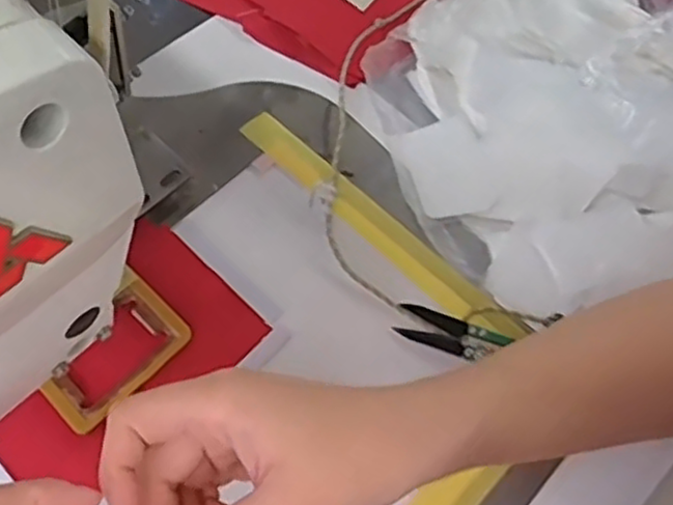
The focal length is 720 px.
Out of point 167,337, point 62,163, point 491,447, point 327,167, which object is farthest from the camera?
point 327,167

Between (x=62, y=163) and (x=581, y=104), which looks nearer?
(x=62, y=163)

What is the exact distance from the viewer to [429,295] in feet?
1.45

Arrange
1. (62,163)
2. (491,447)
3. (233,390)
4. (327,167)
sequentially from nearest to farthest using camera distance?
(62,163) → (233,390) → (491,447) → (327,167)

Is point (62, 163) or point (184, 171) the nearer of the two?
point (62, 163)

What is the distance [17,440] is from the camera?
0.36 meters

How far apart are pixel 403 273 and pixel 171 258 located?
0.14 metres

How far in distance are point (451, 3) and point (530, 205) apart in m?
0.14

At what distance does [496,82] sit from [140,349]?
0.927ft

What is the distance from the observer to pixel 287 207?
17.73 inches

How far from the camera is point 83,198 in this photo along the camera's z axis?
0.680ft

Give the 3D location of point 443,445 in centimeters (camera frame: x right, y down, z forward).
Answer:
(3.7, 7.1, 28.9)

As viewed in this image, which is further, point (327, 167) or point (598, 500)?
point (327, 167)

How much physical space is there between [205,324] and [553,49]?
0.919ft

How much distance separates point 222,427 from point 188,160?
0.22 meters

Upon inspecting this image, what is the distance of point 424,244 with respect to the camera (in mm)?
452

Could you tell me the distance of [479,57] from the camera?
0.49 metres

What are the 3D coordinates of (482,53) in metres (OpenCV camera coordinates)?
(0.093, -0.132, 0.487)

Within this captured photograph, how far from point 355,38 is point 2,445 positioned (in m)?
0.34

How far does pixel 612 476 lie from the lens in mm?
428

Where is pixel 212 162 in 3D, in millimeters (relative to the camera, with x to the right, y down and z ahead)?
(-80, -58, 449)

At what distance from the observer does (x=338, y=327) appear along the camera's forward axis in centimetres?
42.1

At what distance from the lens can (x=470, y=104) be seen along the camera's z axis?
485mm
